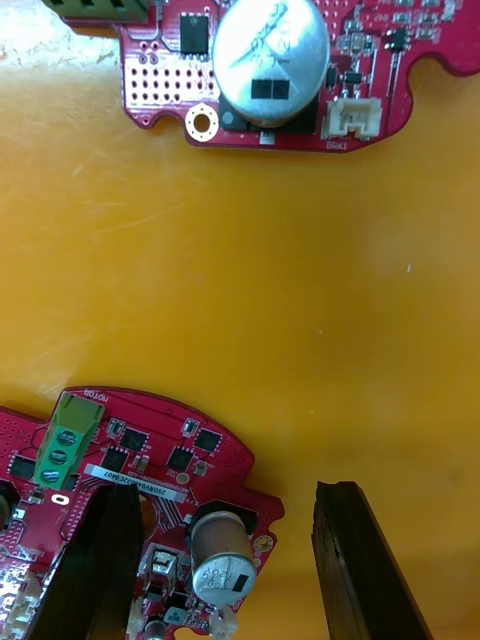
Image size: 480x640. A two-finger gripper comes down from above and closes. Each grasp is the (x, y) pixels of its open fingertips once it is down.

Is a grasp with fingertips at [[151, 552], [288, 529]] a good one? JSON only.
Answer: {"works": true}

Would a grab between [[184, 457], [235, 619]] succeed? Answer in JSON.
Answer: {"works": true}

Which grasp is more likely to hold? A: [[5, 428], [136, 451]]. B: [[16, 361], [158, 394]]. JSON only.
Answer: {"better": "A", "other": "slips"}

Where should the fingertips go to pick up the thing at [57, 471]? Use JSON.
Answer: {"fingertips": [[2, 420], [139, 453]]}

